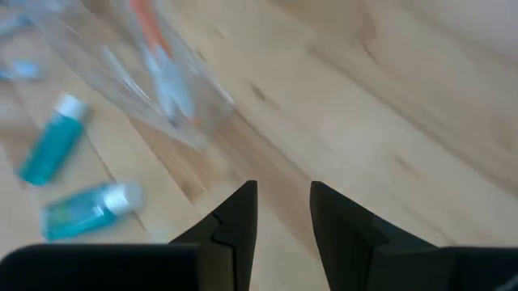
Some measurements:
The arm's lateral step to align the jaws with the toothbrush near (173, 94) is 3.6 in left.
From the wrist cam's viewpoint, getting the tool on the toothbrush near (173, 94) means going up.
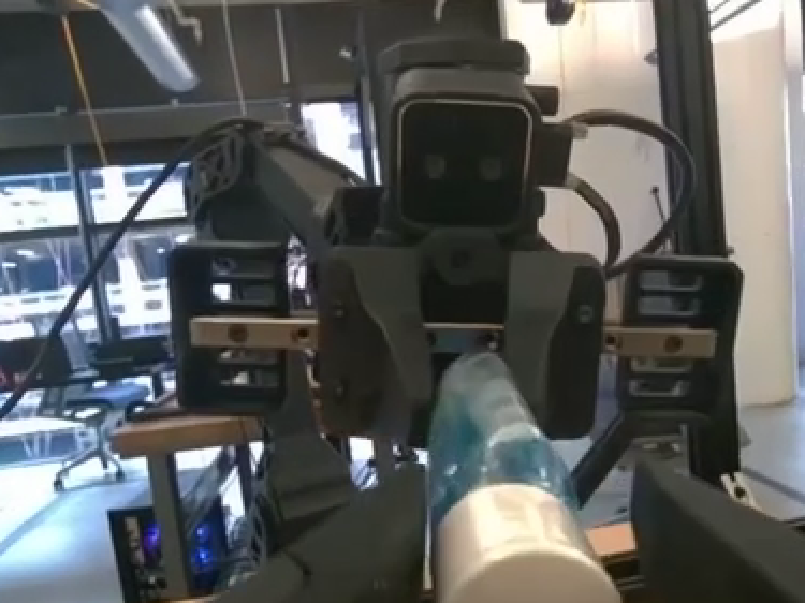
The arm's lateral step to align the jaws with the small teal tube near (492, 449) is 0.3 in left.
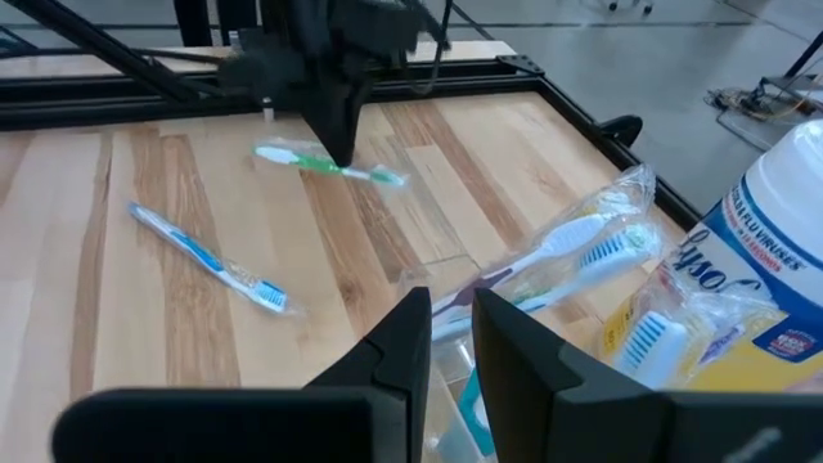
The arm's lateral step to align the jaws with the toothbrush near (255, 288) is 5.4 in left.
